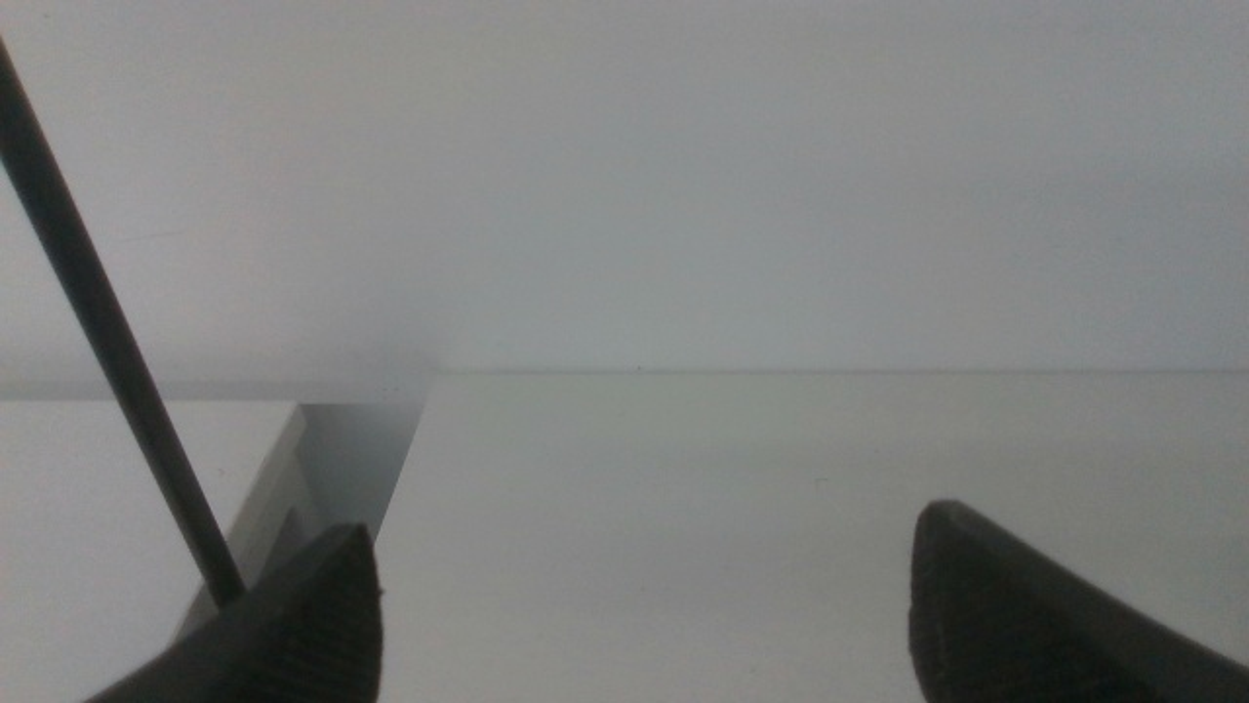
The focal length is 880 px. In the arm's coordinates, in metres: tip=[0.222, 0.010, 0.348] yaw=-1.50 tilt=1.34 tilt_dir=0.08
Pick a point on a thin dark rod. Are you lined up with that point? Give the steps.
Thin dark rod: pixel (108, 334)
Going straight down, the gripper lands: below the picture
Gap right in the picture: about -0.198 m
Gap up in the picture: about 0.194 m
Picture right, in the arm's axes = (cos(yaw), sin(yaw)) = (cos(-1.50), sin(-1.50)) = (0.071, -0.997)
Picture up, in the arm's axes = (-sin(yaw), cos(yaw)) = (0.997, 0.071)
Move = gap right * picture right + gap up * picture up = -0.198 * (0.071, -0.997) + 0.194 * (0.997, 0.071) = (0.179, 0.211) m
Goal = tip + move = (0.222, 0.010) + (0.179, 0.211) = (0.401, 0.221) m
Length of the move = sqrt(0.179^2 + 0.211^2) = 0.277 m
Lined up (within 0.02 m)? 0.277 >= 0.02, so no
